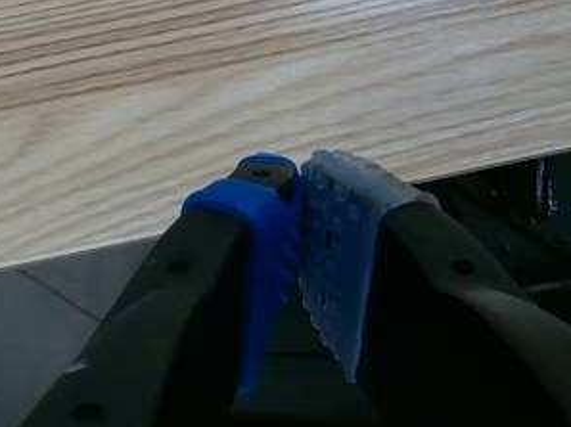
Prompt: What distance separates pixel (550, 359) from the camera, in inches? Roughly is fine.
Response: 3 in

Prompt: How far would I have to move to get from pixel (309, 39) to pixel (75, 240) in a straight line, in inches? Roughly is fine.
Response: 3 in

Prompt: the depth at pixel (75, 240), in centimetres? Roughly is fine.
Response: 18 cm

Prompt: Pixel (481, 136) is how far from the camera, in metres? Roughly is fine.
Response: 0.18 m

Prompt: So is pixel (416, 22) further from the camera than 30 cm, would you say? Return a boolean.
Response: false

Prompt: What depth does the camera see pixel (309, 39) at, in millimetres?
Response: 183 mm

